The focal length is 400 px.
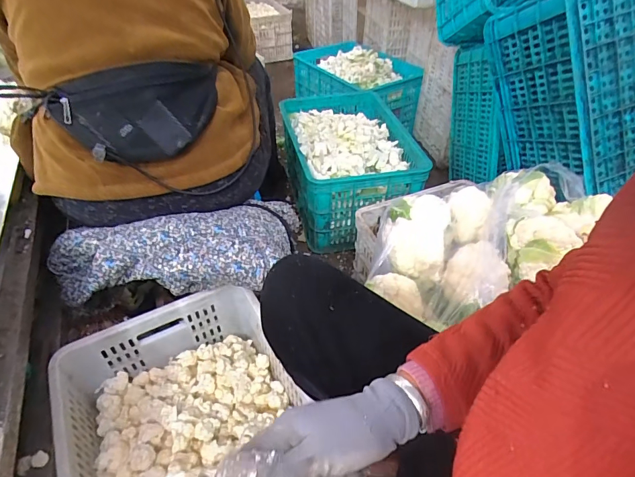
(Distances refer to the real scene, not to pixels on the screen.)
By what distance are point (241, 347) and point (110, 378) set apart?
24.7 centimetres

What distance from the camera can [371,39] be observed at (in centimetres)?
180.9

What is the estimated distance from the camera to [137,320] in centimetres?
71.4

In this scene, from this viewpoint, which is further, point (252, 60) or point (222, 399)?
point (252, 60)

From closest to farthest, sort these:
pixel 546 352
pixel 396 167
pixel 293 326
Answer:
1. pixel 546 352
2. pixel 293 326
3. pixel 396 167

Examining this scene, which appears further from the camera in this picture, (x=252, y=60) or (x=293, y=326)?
(x=252, y=60)

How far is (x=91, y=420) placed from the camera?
2.313 feet

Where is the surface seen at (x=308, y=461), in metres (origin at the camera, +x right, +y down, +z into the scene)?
(-0.007, 0.163, 0.291)

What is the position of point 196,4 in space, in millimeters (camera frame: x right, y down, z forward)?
(-216, -417, 709)

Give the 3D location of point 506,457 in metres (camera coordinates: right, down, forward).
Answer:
(0.095, 0.110, 0.200)

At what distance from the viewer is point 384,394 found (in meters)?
0.32

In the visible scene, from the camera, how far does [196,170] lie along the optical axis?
71.5 cm

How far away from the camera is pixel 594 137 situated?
77.4cm

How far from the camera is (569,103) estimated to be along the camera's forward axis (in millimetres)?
773

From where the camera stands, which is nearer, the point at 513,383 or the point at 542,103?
the point at 513,383

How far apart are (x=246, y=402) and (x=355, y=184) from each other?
0.60 meters

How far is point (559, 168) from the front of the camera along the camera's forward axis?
30.95 inches

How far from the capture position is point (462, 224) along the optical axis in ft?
2.56

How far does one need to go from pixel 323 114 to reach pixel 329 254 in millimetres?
504

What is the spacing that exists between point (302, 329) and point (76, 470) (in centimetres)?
40.7

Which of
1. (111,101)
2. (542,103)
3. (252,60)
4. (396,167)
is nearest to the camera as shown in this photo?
(111,101)

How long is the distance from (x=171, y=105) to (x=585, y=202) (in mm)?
773

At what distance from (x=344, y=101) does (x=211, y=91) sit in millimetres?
847
